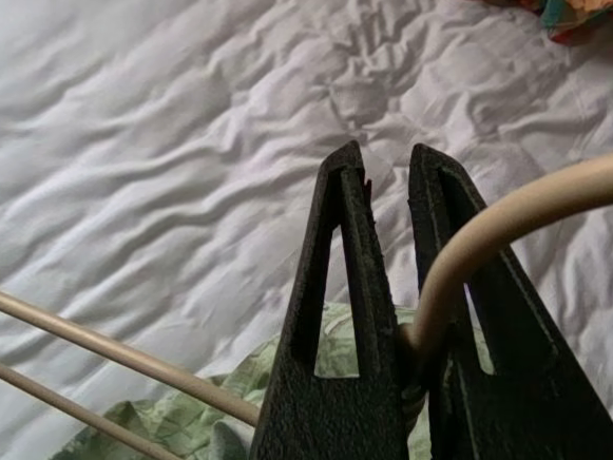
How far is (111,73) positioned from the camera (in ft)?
2.463

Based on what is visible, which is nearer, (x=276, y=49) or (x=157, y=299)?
(x=157, y=299)

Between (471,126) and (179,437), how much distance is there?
44.4 centimetres

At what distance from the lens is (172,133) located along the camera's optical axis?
0.730 metres

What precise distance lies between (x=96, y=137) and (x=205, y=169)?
12.0cm

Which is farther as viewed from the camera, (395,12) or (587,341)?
(395,12)

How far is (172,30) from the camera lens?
30.51 inches

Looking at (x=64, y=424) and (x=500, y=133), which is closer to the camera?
(x=64, y=424)

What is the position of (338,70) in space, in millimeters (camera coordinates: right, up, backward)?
(37, 183, -770)

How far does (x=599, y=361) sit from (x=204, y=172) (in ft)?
1.451

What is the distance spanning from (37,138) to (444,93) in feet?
1.464

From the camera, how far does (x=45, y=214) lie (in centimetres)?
68.9

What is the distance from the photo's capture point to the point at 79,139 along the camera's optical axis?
0.721m

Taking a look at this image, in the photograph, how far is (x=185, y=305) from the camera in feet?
2.195

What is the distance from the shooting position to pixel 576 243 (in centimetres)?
70.9

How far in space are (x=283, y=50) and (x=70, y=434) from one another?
0.454 m

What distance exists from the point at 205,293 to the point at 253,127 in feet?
0.622

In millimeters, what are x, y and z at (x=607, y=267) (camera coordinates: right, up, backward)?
(315, -39, -699)

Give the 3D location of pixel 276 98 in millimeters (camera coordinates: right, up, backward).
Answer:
(-32, 146, -751)

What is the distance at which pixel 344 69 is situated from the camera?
30.33 inches

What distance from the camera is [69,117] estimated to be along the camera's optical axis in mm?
729
